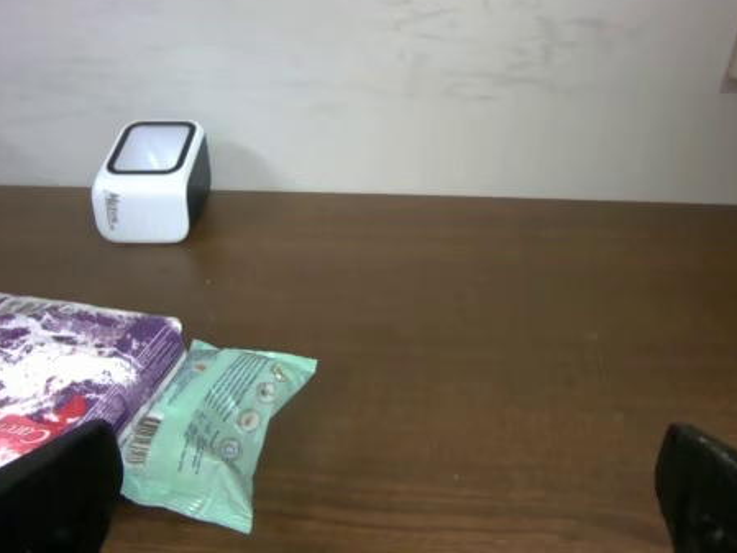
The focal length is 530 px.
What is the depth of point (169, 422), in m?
0.262
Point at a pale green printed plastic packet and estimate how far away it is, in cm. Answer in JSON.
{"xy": [192, 447], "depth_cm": 25.6}
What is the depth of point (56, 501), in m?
0.078
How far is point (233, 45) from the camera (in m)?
0.553
